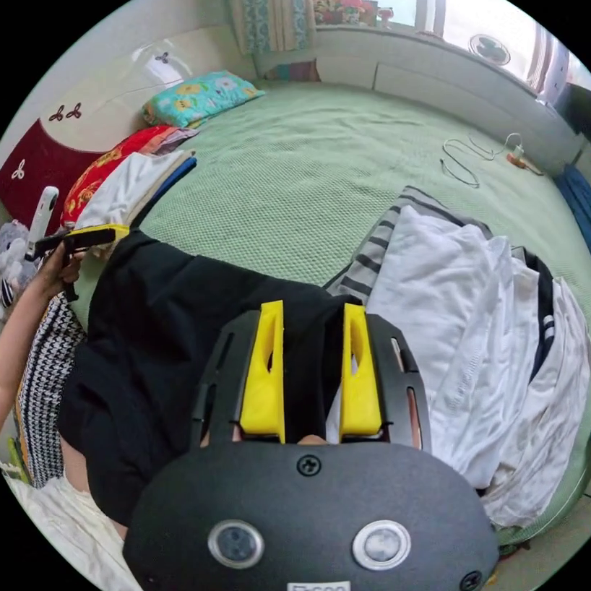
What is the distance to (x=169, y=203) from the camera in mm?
382

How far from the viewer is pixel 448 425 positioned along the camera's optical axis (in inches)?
4.77

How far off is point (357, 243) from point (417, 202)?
0.108m

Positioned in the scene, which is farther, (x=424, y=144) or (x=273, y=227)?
(x=424, y=144)

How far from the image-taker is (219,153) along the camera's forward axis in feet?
1.492

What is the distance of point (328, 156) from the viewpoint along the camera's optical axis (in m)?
0.380

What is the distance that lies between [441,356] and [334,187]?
0.311 m

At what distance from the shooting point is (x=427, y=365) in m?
0.153

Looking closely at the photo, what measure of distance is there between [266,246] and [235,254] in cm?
4.7

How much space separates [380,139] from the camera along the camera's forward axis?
1.410 ft

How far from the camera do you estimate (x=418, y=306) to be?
6.84 inches

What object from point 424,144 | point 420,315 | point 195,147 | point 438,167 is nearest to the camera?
point 420,315

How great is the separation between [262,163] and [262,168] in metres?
0.022

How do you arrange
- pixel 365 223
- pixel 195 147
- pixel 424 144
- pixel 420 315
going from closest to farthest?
pixel 420 315
pixel 365 223
pixel 424 144
pixel 195 147

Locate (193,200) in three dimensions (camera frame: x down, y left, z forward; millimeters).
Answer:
(-196, 213, 368)

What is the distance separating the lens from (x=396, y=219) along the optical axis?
0.762 ft

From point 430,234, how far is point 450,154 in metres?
0.493

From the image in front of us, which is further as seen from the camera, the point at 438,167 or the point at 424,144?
the point at 424,144

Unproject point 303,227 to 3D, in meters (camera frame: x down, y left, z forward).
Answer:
(-0.102, -0.010, 0.298)

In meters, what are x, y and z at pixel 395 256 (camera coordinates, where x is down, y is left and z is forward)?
(-0.044, -0.108, 0.201)

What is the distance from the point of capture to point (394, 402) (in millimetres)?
60

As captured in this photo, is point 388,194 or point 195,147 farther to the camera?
point 195,147

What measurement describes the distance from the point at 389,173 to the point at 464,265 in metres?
0.275
